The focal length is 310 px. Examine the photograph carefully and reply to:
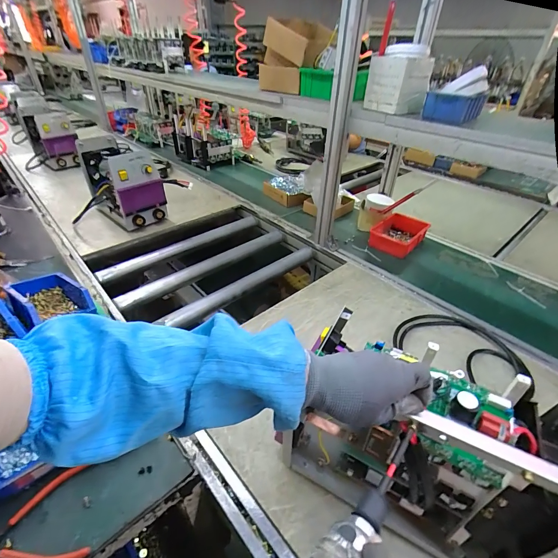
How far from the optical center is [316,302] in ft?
2.633

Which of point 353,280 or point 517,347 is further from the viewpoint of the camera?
point 353,280

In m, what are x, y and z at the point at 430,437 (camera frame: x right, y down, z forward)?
(0.162, 0.171, 0.333)

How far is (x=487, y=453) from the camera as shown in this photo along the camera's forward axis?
290mm

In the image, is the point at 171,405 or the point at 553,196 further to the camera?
the point at 553,196

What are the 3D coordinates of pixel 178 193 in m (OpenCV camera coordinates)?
(-0.411, -0.352, 1.267)

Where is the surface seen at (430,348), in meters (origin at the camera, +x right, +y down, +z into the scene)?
(0.190, 0.087, 0.387)

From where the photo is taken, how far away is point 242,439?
0.520 metres

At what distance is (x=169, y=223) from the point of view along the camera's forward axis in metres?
1.145

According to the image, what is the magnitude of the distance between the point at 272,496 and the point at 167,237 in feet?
3.016

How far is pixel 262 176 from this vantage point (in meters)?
1.569

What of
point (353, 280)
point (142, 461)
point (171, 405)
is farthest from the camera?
point (353, 280)

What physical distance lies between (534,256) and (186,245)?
1.174m

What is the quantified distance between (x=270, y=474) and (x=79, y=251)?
2.922 ft

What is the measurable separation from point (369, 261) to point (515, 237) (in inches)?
23.57

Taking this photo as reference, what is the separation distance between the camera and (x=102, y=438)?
24.2 cm

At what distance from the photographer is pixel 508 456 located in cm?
28.3

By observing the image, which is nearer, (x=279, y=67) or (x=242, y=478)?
(x=242, y=478)

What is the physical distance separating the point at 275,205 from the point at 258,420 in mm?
962

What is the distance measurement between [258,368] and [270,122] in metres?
2.252

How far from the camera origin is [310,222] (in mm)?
1194

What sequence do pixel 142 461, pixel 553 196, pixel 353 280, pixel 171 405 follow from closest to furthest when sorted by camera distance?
pixel 171 405, pixel 142 461, pixel 353 280, pixel 553 196

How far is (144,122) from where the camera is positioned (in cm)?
199.4
